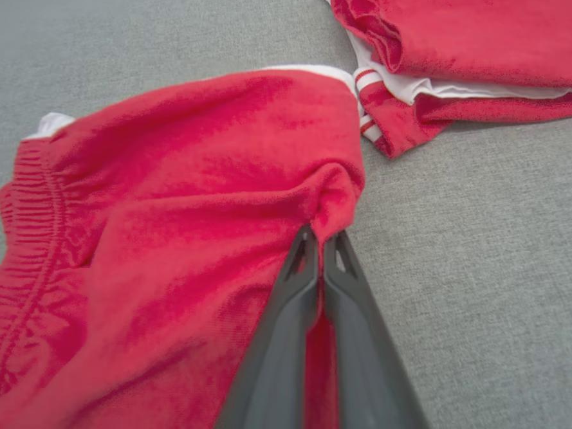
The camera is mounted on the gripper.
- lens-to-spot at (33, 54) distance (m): 0.235
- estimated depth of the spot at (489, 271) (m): 0.131
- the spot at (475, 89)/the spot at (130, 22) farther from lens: spot at (130, 22)
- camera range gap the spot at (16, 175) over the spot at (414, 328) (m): 0.023
